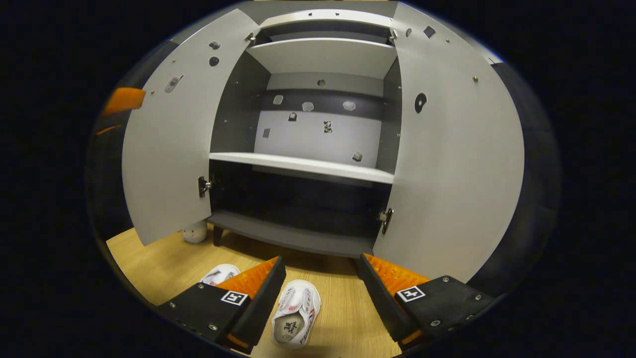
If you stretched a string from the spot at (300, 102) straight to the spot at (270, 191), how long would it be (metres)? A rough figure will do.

around 0.42 m

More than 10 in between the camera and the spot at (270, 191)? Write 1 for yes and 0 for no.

1

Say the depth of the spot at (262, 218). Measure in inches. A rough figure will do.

around 16 in

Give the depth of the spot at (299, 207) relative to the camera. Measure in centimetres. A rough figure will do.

around 54 cm

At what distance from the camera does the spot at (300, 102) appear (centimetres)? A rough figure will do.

around 57 cm

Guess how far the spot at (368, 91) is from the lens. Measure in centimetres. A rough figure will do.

around 52 cm

